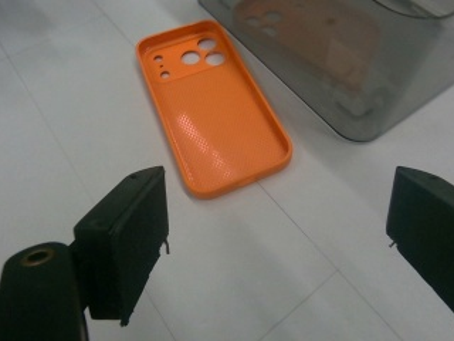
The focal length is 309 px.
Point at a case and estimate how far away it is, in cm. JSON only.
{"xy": [215, 107], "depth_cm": 23.1}
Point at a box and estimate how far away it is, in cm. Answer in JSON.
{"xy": [362, 58], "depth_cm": 16.4}
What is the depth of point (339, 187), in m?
0.201
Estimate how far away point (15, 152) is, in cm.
22.0
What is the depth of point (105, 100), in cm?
24.3
